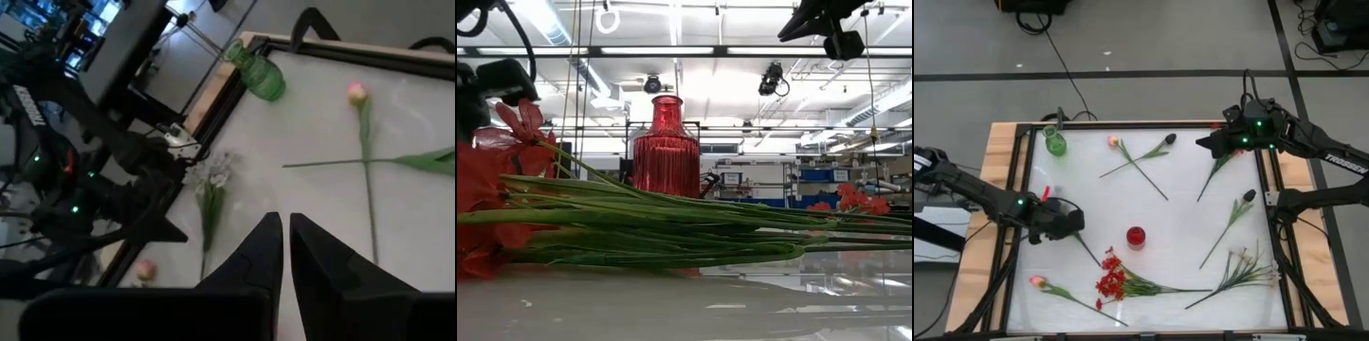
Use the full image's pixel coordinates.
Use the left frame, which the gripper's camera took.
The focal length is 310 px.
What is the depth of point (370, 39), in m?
1.70
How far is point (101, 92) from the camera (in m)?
1.03
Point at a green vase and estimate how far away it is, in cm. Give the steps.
Pixel: (258, 73)
Edge pixels: (230, 45), (280, 96)
Apparent size = sqrt((280 - 230)**2 + (96 - 45)**2) = 71 px
Real size ~ 13.8 cm
Depth = focal length * real size / apparent size = 310 * 13.8 / 71 = 60.3 cm
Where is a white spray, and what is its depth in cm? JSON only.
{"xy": [212, 185], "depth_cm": 66.1}
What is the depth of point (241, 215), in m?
0.57
